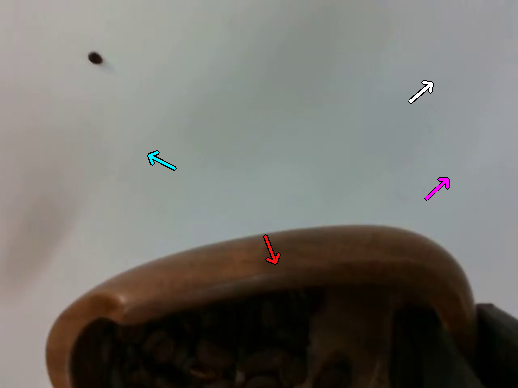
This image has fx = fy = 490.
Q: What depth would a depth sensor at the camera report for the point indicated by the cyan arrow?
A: The depth is 369 mm.
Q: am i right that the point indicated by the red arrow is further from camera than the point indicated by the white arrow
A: No.
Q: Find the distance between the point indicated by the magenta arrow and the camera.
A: 382 mm or so.
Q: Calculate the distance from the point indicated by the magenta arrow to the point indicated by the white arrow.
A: They're about 75 mm apart.
